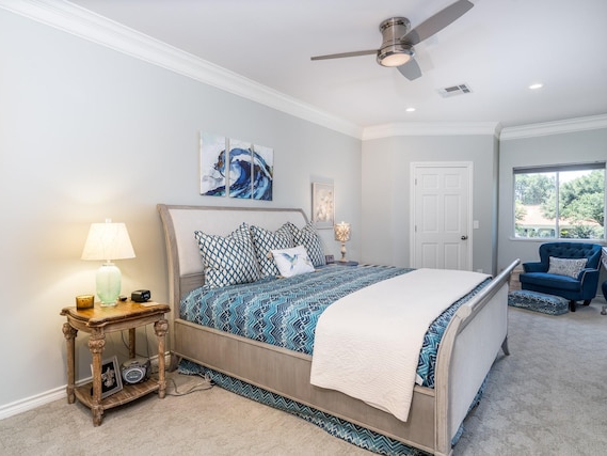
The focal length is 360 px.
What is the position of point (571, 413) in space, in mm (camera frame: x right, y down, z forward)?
(1667, 1157, 2322)

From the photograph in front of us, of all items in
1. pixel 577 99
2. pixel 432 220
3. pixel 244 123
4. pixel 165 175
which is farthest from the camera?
pixel 432 220

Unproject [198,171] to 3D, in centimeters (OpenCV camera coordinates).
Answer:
(-97, -52, 335)

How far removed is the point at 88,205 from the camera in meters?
2.58

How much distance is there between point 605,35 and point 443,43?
1.23m

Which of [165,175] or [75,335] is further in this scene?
[165,175]

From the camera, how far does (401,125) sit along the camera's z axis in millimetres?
5587

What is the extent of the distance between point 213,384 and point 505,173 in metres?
5.65

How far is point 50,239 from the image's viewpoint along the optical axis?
2.40 metres

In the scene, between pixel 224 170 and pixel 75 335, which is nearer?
pixel 75 335

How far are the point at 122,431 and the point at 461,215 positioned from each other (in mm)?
5237

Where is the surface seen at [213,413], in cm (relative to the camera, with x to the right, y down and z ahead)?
(-57, 117, 229)

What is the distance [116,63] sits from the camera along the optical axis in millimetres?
2757

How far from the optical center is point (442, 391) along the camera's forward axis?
164 cm

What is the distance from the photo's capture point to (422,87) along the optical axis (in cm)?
403

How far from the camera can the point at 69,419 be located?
219 centimetres

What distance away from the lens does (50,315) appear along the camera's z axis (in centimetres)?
240

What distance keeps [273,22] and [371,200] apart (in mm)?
3639

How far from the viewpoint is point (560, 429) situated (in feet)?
7.02

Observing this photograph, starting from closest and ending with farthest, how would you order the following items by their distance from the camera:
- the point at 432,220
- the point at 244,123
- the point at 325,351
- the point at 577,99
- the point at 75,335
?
the point at 325,351 < the point at 75,335 < the point at 244,123 < the point at 577,99 < the point at 432,220

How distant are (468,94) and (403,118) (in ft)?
3.62

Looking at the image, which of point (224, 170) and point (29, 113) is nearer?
point (29, 113)

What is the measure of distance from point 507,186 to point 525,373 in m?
4.01
